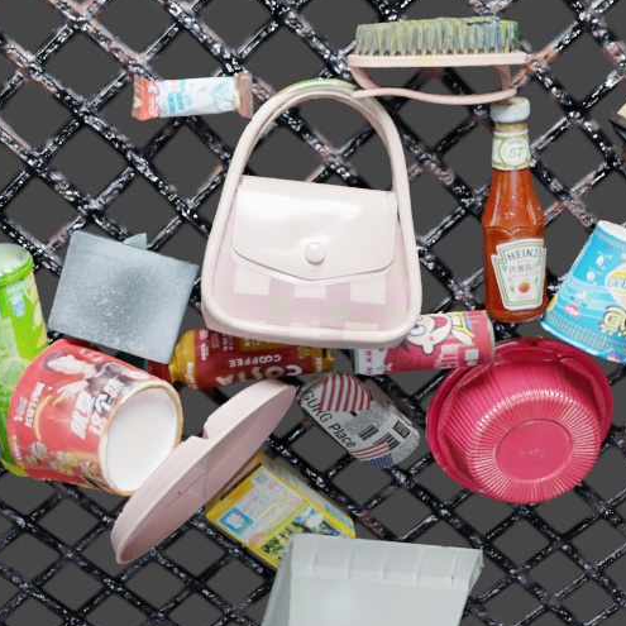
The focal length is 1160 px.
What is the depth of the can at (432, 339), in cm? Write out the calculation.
Edge pixels: (352, 351), (494, 338)
True span ≈ 13.7 cm
Apparent span = √((494 − 352)² + (351 − 338)²) = 143 px
Depth = focal length × true span / apparent span = 1160 × 13.7 / 143 = 111.1 cm
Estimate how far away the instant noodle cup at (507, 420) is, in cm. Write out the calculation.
Edge pixels: (425, 421), (611, 420)
True span ≈ 18.7 cm
Apparent span = √((611 − 425)² + (421 − 420)²) = 186 px
Depth = focal length × true span / apparent span = 1160 × 18.7 / 186 = 116.6 cm
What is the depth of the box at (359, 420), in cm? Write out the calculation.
Edge pixels: (313, 378), (403, 460)
True span ≈ 12.0 cm
Apparent span = √((403 − 313)² + (460 − 378)²) = 122 px
Depth = focal length × true span / apparent span = 1160 × 12.0 / 122 = 114.1 cm
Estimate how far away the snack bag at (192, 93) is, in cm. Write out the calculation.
Edge pixels: (132, 97), (253, 95)
True span ≈ 10.4 cm
Apparent span = √((253 − 132)² + (97 − 95)²) = 121 px
Depth = focal length × true span / apparent span = 1160 × 10.4 / 121 = 99.7 cm
